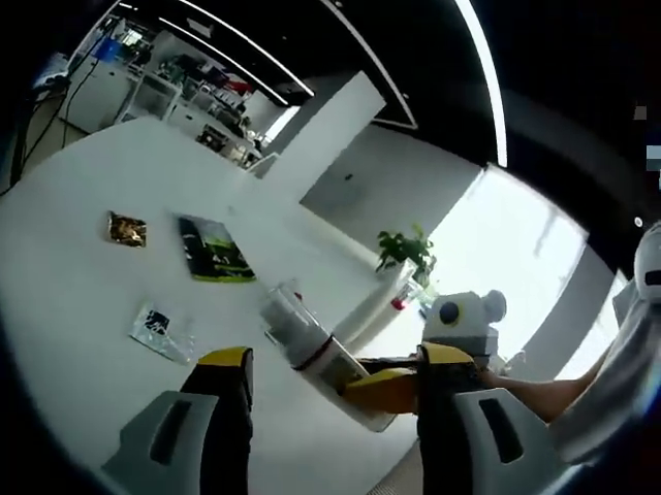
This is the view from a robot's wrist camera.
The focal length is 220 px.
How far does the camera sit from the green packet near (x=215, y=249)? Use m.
0.317 metres
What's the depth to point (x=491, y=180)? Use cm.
225.4 centimetres
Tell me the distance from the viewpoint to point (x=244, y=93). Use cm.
403.5 centimetres
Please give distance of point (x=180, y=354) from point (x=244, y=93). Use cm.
587.1 centimetres
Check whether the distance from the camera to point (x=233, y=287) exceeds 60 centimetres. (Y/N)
N
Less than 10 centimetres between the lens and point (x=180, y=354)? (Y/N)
N
